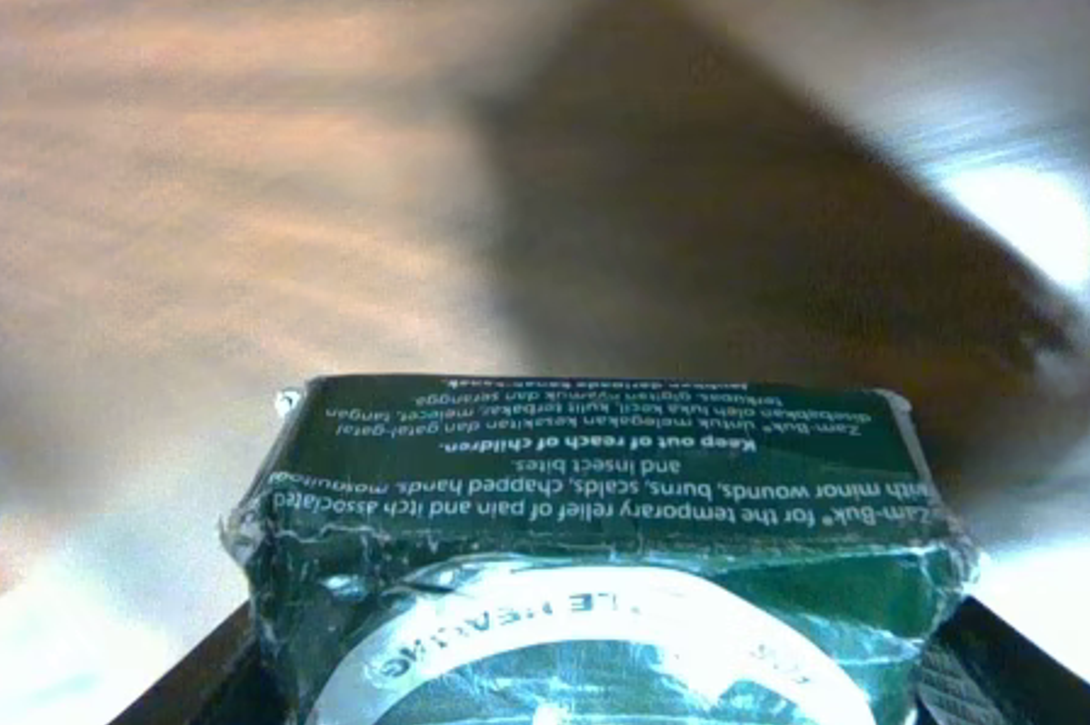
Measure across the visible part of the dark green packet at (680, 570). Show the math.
Actual size ~ 5.7 cm
Edge pixels: (246, 570), (974, 570)
Size in pixels = 974 - 246 = 728 px
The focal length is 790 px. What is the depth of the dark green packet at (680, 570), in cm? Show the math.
Distance = focal length * actual size / size in pixels = 790 * 5.7 / 728 = 6.2 cm
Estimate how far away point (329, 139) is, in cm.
10.8
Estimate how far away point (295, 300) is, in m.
0.140
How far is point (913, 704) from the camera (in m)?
0.064
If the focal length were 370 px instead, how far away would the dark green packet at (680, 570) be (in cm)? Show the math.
Distance = focal length * actual size / size in pixels = 370 * 5.7 / 728 = 2.9 cm
